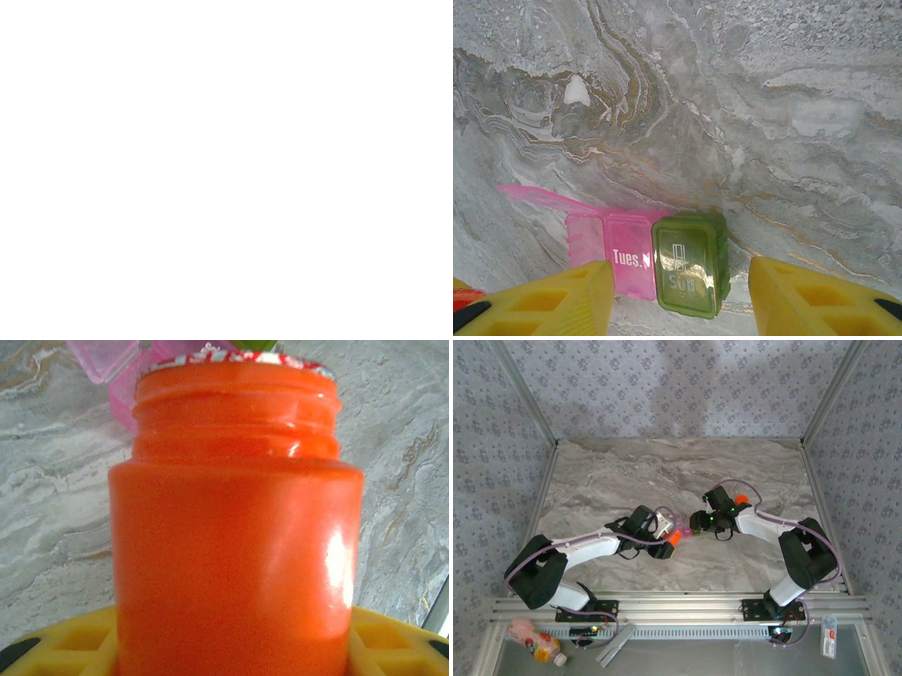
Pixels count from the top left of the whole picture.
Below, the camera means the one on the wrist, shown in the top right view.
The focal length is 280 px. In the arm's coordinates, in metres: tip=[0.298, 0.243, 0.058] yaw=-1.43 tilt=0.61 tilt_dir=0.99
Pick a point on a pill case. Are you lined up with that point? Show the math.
Pill case: pixel (664, 263)
Where the gripper would land if lowered straight down: (702, 254)
Offset right in the image ≈ -0.017 m
Offset up in the image ≈ -0.007 m
Image right, in the arm's axes = (cos(yaw), sin(yaw)) = (cos(-1.43), sin(-1.43)) = (0.140, -0.990)
Image up, in the arm's axes = (-sin(yaw), cos(yaw)) = (0.990, 0.140)
Move = offset right × image right + offset up × image up = -0.017 × (0.140, -0.990) + (-0.007) × (0.990, 0.140) = (-0.009, 0.016) m
Goal = tip + move = (0.298, 0.243) + (-0.009, 0.016) = (0.289, 0.259) m
Length of the move = √((-0.009)² + 0.016²) = 0.018 m
Lined up (within 0.02 m)? 0.018 < 0.02, so yes
